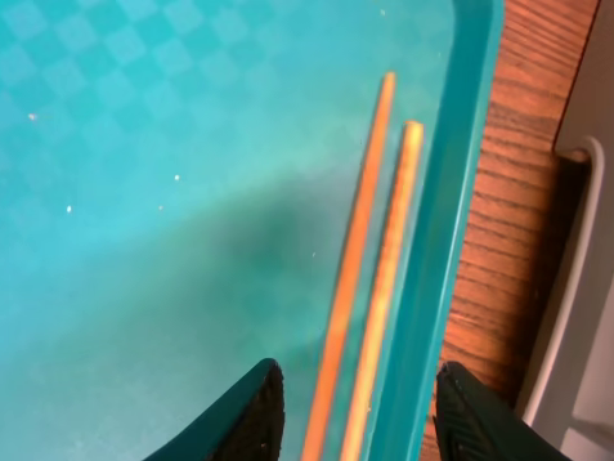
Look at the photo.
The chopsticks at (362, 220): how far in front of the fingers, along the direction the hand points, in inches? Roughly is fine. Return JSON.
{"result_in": 4}

